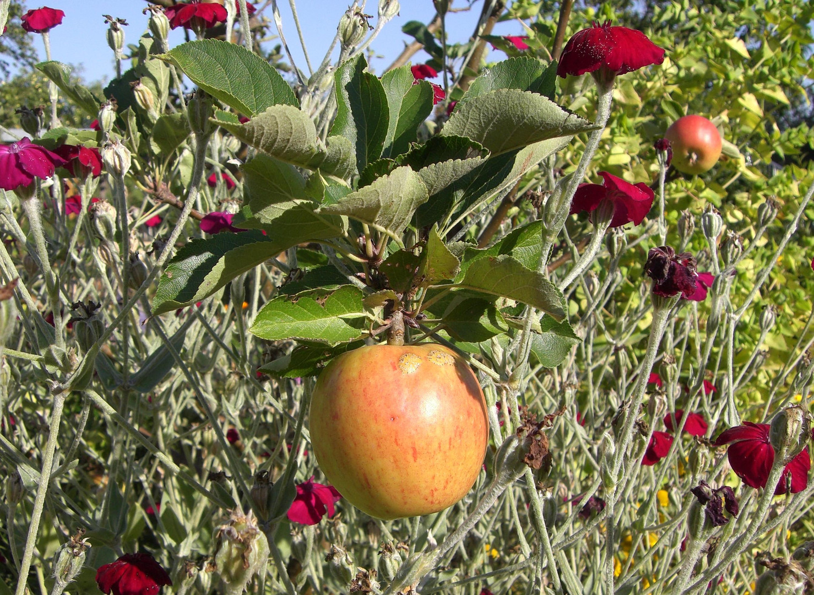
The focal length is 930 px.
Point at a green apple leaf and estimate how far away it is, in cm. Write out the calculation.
Position in the image: (513, 119)
Edge pixels: (448, 121), (596, 124)
Apparent size = √((596 - 448)² + (124 - 121)²) = 148 px
Real size ≈ 5.3 cm
Distance from the camera = focal length · real size / apparent size = 930 · 5.3 / 148 = 33.3 cm
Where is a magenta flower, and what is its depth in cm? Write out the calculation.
Position in the image: (608, 51)
Edge pixels: (560, 56), (661, 48)
Apparent size = √((661 - 560)² + (56 - 48)²) = 101 px
Real size ≈ 4.2 cm
Distance from the camera = focal length · real size / apparent size = 930 · 4.2 / 101 = 38.7 cm
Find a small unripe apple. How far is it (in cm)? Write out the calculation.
Position in the image: (399, 428)
Edge pixels: (318, 379), (477, 474)
Apparent size = √((477 - 318)² + (474 - 379)²) = 185 px
Real size ≈ 6.7 cm
Distance from the camera = focal length · real size / apparent size = 930 · 6.7 / 185 = 33.7 cm
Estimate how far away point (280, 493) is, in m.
0.444
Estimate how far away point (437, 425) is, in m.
0.332
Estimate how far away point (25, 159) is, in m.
0.462
